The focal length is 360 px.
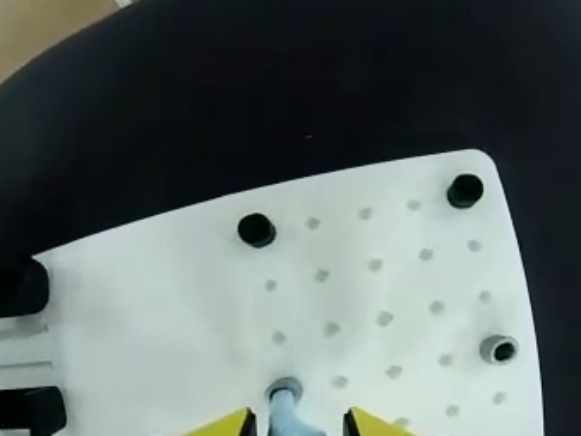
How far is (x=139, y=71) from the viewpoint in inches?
7.39

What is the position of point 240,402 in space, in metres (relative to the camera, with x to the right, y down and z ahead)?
(-0.020, 0.069, 0.123)

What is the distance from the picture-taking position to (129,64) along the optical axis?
0.19 meters

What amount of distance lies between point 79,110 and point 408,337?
0.712 ft

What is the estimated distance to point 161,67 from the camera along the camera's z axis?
0.18 meters

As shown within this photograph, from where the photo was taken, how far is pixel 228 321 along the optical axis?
13.3 cm

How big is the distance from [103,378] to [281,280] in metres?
0.09

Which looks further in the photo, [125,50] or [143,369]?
[125,50]

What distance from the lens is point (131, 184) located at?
16.5cm

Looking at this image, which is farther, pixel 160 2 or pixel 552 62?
pixel 160 2

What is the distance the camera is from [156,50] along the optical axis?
190 millimetres

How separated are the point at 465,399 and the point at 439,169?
3.49 inches

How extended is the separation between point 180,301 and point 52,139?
0.15 meters

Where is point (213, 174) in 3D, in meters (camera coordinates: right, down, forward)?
(-0.034, -0.020, 0.156)

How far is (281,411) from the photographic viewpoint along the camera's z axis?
0.322ft

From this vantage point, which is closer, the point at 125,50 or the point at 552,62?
the point at 552,62

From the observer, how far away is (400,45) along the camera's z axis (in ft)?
0.53

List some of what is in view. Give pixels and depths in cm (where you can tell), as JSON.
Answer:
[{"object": "earbud", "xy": [285, 423]}, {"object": "board", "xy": [388, 268], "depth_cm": 12.7}]
